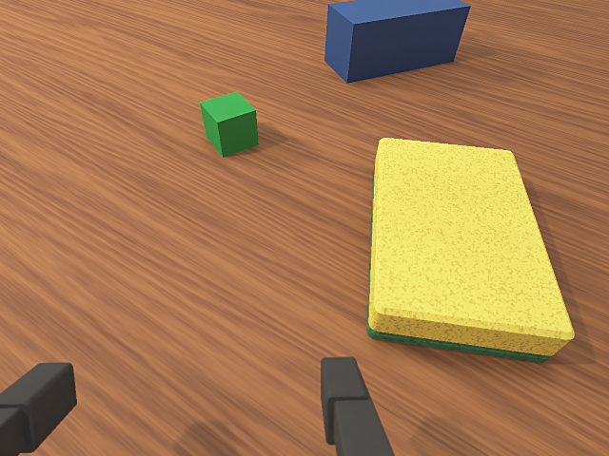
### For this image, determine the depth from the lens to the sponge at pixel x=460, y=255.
roughly 6.6 inches

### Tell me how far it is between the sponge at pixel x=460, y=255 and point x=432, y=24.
roughly 8.7 inches

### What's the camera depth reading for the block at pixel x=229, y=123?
roughly 9.1 inches

